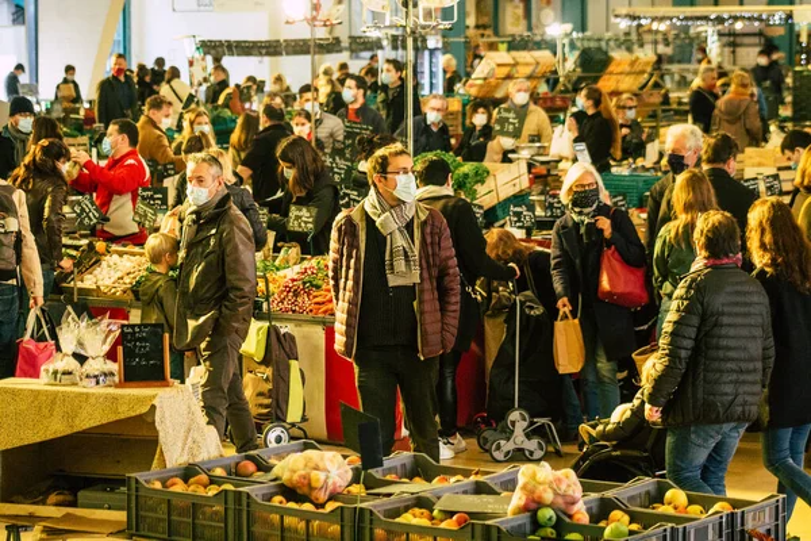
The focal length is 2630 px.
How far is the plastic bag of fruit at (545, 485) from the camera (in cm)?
740.2
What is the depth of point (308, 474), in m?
8.047
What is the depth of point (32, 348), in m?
12.507
